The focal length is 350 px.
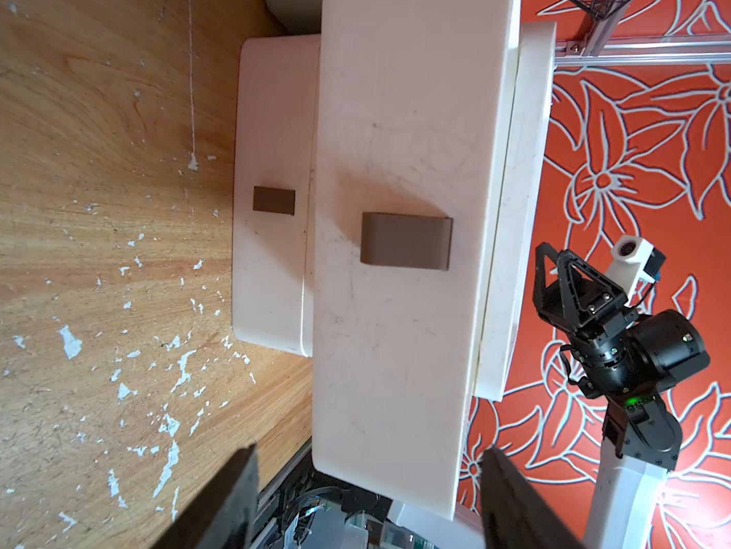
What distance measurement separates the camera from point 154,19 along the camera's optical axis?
0.220 metres

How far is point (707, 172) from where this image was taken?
0.649 m

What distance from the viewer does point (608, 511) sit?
438mm

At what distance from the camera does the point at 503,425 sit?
79.3 centimetres

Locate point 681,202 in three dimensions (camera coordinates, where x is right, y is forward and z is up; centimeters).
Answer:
(60.6, 66.4, 12.9)

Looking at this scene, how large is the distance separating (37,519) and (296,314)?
195mm

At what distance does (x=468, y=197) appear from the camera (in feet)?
0.450

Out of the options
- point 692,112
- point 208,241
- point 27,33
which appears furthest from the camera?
point 692,112

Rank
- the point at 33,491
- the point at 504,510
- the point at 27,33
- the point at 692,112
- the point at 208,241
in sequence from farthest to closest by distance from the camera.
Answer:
the point at 692,112, the point at 208,241, the point at 33,491, the point at 27,33, the point at 504,510

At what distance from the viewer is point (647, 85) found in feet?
2.207

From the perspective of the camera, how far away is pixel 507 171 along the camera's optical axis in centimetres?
23.0

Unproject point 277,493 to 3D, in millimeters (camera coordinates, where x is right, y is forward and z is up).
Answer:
(-123, 489, -286)

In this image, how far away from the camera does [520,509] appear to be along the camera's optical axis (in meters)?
0.070

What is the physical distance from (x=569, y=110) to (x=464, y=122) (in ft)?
2.457

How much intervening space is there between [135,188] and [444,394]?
0.732 ft

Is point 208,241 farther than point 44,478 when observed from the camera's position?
Yes

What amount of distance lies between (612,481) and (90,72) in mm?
628

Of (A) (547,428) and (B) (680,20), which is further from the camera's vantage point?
(A) (547,428)

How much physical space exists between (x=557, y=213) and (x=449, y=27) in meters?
0.710

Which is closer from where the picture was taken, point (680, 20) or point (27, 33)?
point (27, 33)

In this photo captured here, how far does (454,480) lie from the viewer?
161 millimetres

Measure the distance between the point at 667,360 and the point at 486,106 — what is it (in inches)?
17.70

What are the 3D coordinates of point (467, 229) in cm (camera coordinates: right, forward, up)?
(4.1, 13.9, 1.7)
